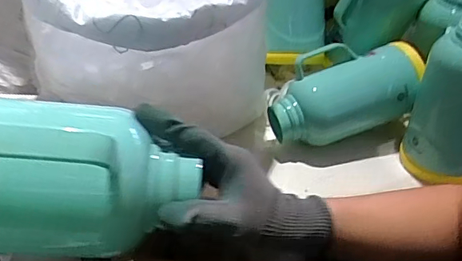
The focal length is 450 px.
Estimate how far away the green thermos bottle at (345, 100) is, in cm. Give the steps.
Edges: (270, 126), (425, 67)
Actual span ≈ 28.4 cm
Span in pixels = √((425 − 270)² + (126 − 67)²) = 166 px
Depth = focal length × actual span ÷ span in pixels = 450 × 28.4 ÷ 166 = 77.0 cm
